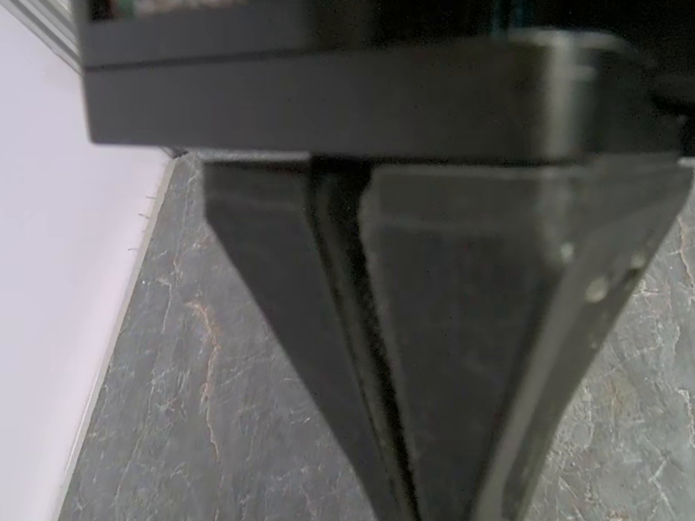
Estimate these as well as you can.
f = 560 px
Prompt: is the camera less than 13cm away from point <509, 411>
Response: yes

Prompt: If you measured straight from point <190, 398> to point <509, 411> with a ruler, what would you get in cm?
Response: roughly 51cm

Prompt: Is point <122, 268> less than 100cm away from where the picture was taken?
Response: yes

Prompt: Please report how much more distance separates the camera from point <126, 405> than from point <127, 96>. Use cm.
Response: roughly 50cm

Prompt: Point <190, 398> vs point <404, 450>, which is nearer the lens?
Response: point <404, 450>

Prompt: What's the range from the camera to point <198, 318> in cm?
Response: roughly 59cm

